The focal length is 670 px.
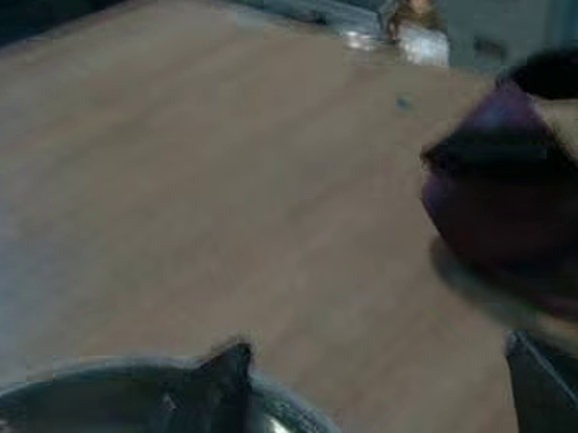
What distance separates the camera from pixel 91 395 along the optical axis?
225 millimetres

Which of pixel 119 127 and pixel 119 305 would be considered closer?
pixel 119 305

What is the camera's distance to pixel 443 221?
351mm

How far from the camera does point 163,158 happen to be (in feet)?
1.56

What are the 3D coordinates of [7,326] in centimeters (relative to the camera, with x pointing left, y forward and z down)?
(14.5, 34.7, 5.7)

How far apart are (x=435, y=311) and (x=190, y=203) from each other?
0.576ft

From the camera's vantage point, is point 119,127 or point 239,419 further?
point 119,127

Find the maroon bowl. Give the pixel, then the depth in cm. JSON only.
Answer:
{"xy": [512, 186], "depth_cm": 31.1}

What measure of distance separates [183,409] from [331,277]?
0.925 feet

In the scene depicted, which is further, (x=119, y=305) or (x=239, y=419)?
(x=119, y=305)

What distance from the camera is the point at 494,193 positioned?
320 millimetres

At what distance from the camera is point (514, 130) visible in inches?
12.02

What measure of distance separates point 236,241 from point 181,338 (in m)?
0.08

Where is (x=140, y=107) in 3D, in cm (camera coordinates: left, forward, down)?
(11.6, 54.1, -8.5)

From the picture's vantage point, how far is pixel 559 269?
350 mm

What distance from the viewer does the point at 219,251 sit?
1.270 ft

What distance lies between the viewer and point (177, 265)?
37.8 centimetres

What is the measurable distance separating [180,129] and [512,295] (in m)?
0.28
